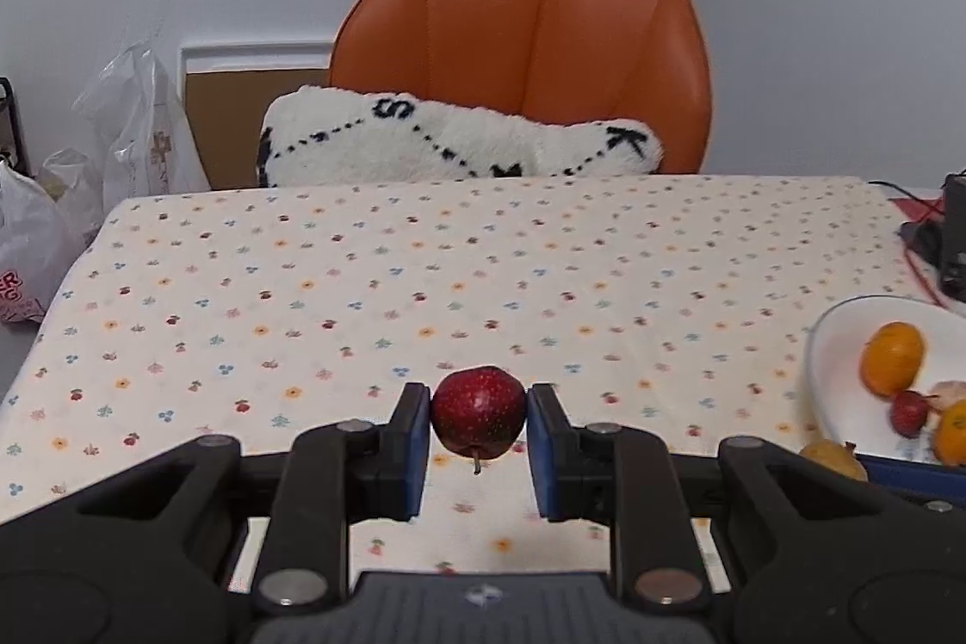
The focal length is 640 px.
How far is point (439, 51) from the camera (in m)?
0.802
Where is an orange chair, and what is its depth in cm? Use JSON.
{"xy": [523, 52], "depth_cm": 81.4}
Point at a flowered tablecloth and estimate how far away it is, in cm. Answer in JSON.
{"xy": [455, 275], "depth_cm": 39.1}
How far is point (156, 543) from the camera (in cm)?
6.2
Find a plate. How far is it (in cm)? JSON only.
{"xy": [846, 353], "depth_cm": 32.2}
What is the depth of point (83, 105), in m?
1.223
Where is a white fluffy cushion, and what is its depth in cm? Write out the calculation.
Location: (463, 138)
Endpoints: (260, 138), (647, 126)
Span in the image = √((647 − 260)² + (138 − 126)²) = 387 px
True span ≈ 46.2 cm
Distance from the camera = focal length × true span / span in the image = 640 × 46.2 / 387 = 76.4 cm
